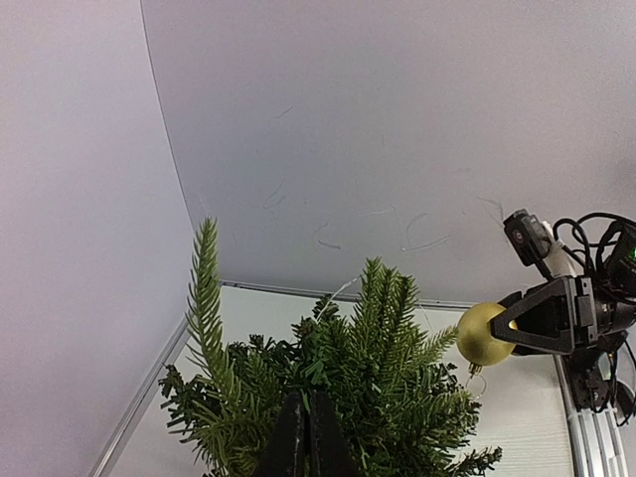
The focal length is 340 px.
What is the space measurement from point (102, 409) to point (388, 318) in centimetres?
52.6

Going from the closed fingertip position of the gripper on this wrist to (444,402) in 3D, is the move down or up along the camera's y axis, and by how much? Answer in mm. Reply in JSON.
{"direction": "down", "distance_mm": 53}

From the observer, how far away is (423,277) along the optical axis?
650mm

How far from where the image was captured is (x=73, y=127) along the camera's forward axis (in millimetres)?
392

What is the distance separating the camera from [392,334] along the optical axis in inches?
7.78

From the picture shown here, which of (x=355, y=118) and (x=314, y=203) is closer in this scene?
(x=355, y=118)

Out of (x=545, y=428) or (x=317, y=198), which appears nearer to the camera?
(x=545, y=428)

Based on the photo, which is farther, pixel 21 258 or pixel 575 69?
pixel 575 69

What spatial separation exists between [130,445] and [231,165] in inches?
20.85

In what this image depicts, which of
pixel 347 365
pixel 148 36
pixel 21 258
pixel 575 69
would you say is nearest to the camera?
pixel 347 365

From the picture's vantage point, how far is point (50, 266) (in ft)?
1.225

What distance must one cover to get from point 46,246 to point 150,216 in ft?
0.761

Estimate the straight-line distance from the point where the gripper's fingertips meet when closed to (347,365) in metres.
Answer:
0.095

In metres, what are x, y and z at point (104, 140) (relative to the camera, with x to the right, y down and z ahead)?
(-0.320, -0.146, 0.456)

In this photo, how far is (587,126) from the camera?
16.19 inches

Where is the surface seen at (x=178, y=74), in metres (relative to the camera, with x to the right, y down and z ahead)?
(-0.232, -0.284, 0.531)

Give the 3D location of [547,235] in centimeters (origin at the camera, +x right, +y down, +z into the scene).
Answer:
(23.3, 0.2, 27.4)

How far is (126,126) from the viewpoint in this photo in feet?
1.635

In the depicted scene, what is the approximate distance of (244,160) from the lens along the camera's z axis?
60.0 centimetres

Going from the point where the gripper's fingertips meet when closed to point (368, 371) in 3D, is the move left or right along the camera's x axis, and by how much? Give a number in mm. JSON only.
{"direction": "right", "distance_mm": 35}

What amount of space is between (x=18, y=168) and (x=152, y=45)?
1.089 ft

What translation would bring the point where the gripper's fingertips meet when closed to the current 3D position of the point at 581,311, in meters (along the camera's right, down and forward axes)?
(0.234, 0.014, 0.125)

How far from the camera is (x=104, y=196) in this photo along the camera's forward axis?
18.50 inches

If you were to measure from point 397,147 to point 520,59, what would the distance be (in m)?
0.250

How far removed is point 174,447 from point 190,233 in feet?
1.459

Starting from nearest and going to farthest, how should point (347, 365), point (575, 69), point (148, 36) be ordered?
point (347, 365), point (575, 69), point (148, 36)

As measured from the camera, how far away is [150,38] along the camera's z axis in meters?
0.498
